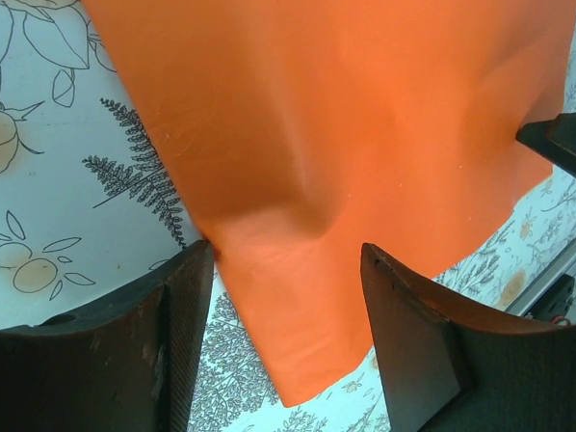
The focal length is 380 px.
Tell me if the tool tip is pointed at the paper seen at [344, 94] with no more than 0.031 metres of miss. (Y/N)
N
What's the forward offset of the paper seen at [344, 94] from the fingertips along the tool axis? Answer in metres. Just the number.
0.055
